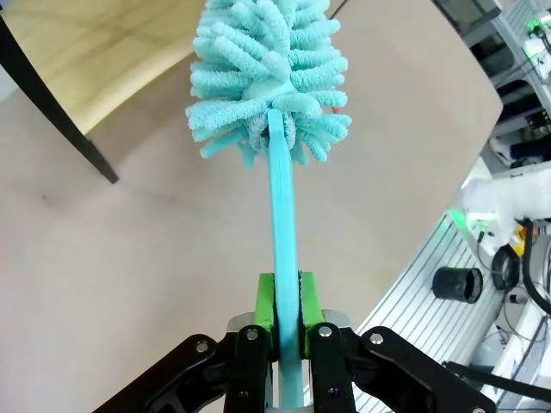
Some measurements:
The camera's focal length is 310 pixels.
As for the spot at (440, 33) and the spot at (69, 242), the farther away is the spot at (440, 33).
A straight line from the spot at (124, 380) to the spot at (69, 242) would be 19 cm long.
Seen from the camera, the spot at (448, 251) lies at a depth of 69 cm.
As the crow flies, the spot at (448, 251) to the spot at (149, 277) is 68 cm.
